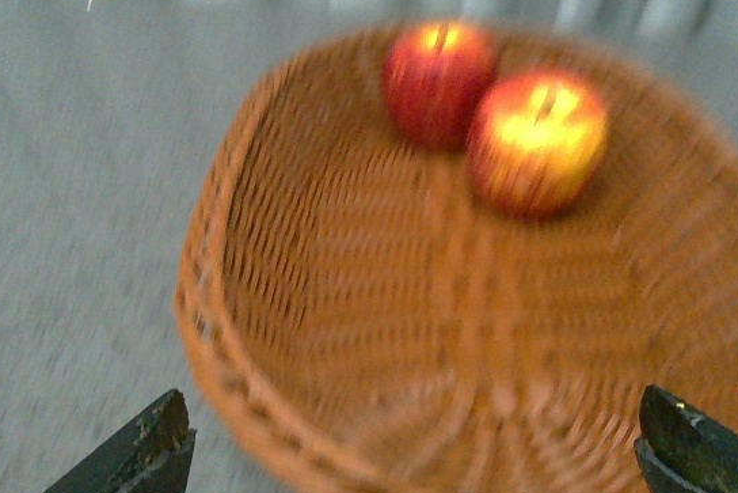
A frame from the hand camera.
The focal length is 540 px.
- Do I correct left or right to get aligned with the apple basket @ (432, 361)?
= right
